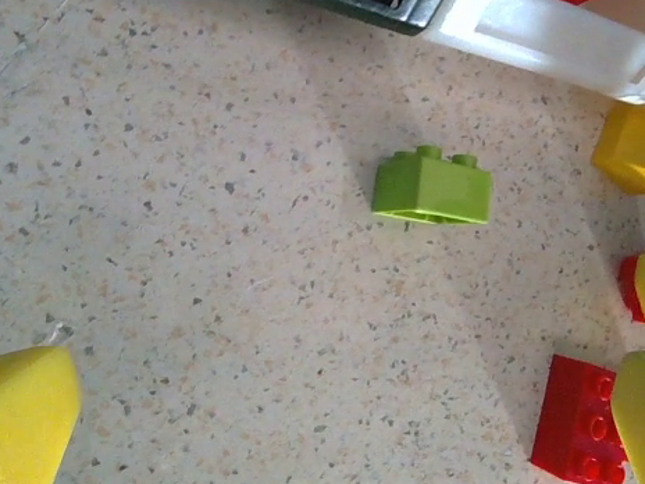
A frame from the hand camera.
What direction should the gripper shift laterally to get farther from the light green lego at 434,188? Left
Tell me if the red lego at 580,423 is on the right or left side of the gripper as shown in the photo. Right
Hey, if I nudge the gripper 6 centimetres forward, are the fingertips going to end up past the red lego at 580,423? No
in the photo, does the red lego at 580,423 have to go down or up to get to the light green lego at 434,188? Up
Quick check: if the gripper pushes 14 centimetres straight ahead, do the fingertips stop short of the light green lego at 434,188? No
